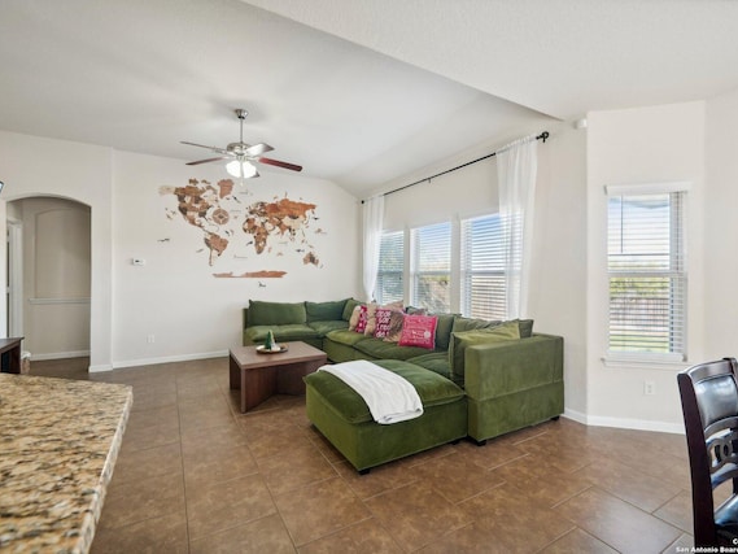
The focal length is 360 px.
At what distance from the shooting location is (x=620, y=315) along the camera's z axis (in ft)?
9.90

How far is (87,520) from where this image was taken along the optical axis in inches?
19.7

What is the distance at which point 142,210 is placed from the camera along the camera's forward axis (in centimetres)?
495

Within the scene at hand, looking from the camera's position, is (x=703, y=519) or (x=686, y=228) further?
(x=686, y=228)

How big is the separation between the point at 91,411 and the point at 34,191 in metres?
4.88

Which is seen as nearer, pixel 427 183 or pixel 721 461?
pixel 721 461

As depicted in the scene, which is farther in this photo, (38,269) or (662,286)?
(38,269)

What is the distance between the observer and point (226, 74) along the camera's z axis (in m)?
2.90

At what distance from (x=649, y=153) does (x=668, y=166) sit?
7.1 inches

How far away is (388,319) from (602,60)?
3.19 meters

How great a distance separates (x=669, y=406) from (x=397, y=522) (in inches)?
99.1

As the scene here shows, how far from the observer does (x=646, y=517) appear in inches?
74.7

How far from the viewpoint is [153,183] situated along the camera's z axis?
5.00 m

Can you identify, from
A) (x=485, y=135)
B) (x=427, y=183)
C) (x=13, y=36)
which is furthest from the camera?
(x=427, y=183)

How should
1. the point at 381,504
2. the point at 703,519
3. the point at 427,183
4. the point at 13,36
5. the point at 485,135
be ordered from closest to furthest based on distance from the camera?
1. the point at 703,519
2. the point at 381,504
3. the point at 13,36
4. the point at 485,135
5. the point at 427,183

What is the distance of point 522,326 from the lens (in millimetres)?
3245

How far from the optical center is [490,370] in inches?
106

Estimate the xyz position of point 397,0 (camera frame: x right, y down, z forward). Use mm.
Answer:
(150, -1443, 1856)

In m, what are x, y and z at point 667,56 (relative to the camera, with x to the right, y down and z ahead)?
(1.92, -1.42, 2.27)

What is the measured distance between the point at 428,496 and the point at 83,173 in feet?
17.4

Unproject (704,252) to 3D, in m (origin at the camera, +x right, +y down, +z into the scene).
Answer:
(2.68, -0.20, 2.81)

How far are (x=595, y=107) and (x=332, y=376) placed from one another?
10.2 feet

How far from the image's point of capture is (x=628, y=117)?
9.73 ft
